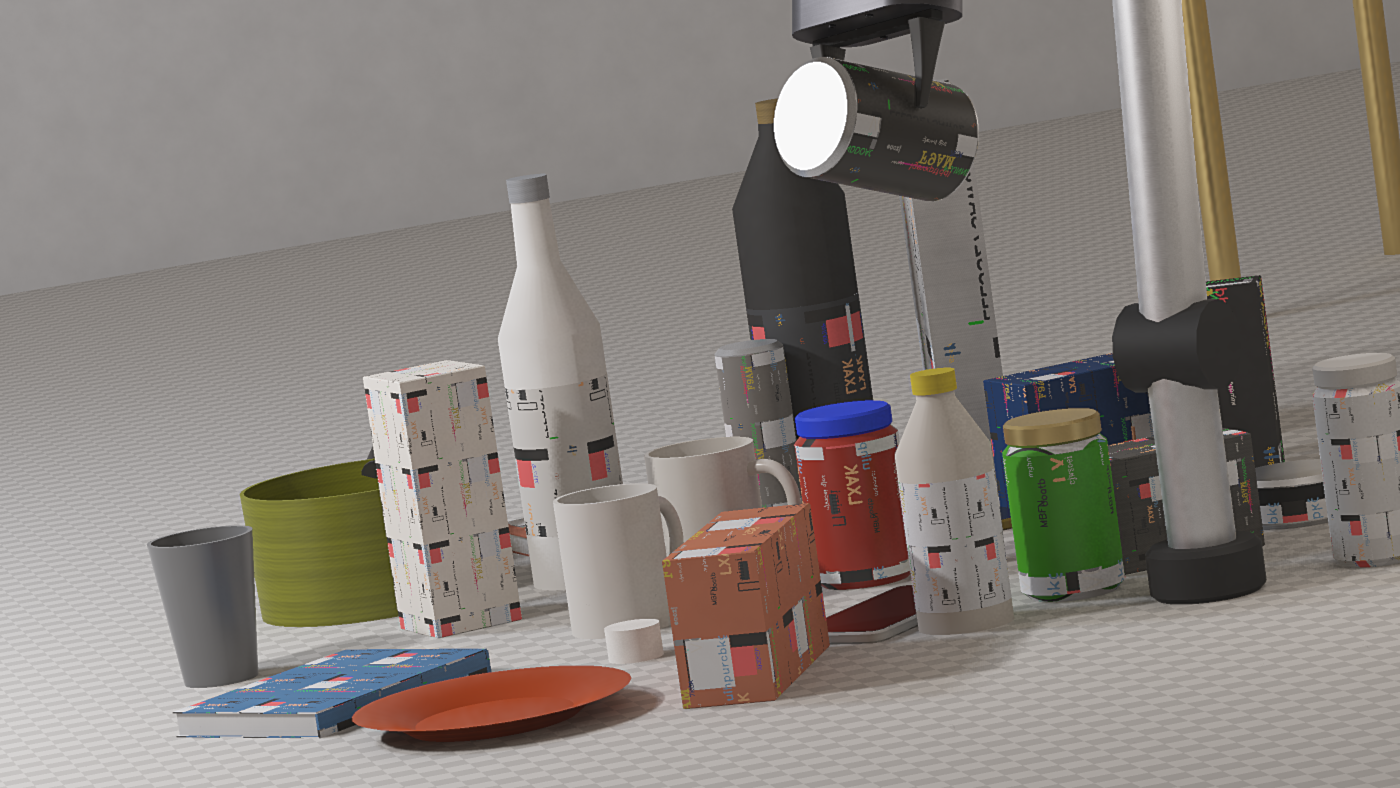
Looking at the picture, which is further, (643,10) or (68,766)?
(643,10)

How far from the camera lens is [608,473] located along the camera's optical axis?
13.803 ft

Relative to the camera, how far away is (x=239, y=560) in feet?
13.135

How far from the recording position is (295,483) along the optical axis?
432.6cm

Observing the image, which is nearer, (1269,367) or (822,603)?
(822,603)

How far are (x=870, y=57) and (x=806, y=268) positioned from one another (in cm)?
271.5

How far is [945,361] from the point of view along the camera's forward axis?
4.334 meters

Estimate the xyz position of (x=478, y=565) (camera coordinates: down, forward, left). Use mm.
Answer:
(122, 4088, 158)

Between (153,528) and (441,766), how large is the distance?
1225 millimetres

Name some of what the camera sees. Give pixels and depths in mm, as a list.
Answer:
- jar [853, 493]: 4022 mm
- can [875, 130]: 3477 mm

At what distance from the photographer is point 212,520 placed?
4797 mm

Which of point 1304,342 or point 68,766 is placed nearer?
point 68,766

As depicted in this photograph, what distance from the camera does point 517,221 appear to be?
13.766ft

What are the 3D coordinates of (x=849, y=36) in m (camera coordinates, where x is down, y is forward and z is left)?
(-0.221, 3.550, -0.092)

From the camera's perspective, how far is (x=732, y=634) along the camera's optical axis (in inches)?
144.62

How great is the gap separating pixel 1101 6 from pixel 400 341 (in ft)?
5.277

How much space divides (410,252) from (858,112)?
3236 mm

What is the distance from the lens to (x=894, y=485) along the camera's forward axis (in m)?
4.035
